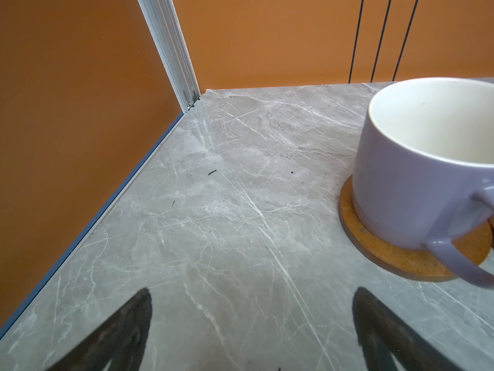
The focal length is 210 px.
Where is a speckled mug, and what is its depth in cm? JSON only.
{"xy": [458, 139], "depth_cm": 15.1}
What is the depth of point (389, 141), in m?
0.114
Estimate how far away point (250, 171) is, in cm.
26.0
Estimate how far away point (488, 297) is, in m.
0.141
